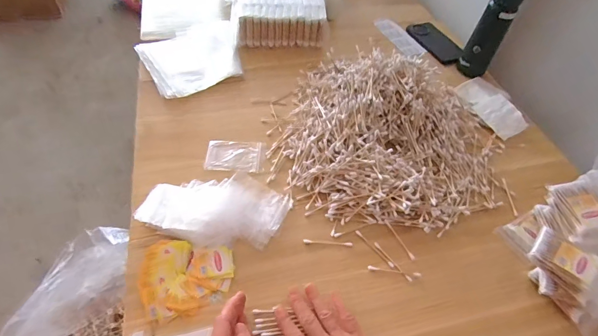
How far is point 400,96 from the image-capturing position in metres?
0.61

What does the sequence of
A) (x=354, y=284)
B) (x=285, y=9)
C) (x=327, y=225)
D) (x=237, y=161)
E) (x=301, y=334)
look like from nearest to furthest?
1. (x=301, y=334)
2. (x=354, y=284)
3. (x=327, y=225)
4. (x=237, y=161)
5. (x=285, y=9)

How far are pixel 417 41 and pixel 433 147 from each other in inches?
13.18

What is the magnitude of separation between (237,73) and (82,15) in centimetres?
144.7

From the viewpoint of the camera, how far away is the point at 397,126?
0.60 meters

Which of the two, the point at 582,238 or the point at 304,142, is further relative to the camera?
the point at 304,142

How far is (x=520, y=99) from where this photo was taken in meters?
0.81

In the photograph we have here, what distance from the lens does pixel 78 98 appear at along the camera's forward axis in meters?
1.41

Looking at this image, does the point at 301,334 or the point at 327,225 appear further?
the point at 327,225

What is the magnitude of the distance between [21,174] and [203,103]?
3.351 feet

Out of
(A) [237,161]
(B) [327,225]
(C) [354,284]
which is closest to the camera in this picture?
(C) [354,284]

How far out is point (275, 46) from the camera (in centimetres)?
77.7

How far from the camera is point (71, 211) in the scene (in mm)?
1021

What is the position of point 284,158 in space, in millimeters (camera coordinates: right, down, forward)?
(-25, -16, 583)

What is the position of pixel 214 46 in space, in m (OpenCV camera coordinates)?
(-0.181, -0.260, 0.740)

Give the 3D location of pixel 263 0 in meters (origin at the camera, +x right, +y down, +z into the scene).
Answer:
(-0.080, -0.372, 0.763)

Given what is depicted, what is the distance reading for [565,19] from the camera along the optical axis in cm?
66.8

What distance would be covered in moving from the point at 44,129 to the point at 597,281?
165.6 cm

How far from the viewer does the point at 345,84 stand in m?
0.63

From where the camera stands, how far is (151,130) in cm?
60.1

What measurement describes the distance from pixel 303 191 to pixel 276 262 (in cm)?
12.1

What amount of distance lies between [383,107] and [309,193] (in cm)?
20.3

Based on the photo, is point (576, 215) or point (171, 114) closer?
point (576, 215)
